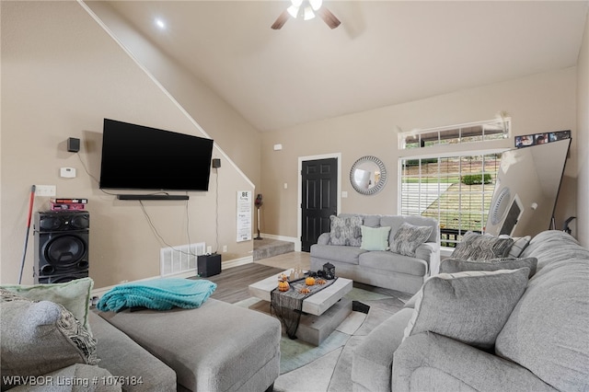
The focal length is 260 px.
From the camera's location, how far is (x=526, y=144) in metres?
3.63

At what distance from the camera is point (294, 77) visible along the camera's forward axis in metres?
4.77

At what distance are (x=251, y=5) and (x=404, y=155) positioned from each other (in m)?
3.39

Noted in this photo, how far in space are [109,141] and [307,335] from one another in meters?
3.05

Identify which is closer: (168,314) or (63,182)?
(168,314)

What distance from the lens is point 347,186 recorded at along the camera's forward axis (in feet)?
17.7

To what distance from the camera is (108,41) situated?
3246mm

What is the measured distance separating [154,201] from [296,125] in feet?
12.0

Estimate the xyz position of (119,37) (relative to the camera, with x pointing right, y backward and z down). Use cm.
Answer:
(-286, -427, -259)

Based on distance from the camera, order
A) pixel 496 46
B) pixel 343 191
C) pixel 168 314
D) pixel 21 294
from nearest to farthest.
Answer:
1. pixel 21 294
2. pixel 168 314
3. pixel 496 46
4. pixel 343 191

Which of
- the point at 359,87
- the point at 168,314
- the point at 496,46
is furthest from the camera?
the point at 359,87

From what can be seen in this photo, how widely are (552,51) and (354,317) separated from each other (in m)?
4.00

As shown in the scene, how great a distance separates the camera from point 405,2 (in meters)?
3.12

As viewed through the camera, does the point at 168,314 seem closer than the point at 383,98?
Yes

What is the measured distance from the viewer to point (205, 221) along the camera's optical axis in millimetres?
4262

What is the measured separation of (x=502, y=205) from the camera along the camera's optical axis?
3.63 metres

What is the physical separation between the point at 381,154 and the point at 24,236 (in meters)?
5.10

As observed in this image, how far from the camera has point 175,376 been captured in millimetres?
1092

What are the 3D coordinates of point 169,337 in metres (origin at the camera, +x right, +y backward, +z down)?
(-0.65, -1.37, 0.74)

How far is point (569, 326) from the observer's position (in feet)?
2.77

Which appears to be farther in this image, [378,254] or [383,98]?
[383,98]

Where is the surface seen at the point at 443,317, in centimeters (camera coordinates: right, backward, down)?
(63, -110, 51)

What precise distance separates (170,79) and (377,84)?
379 centimetres
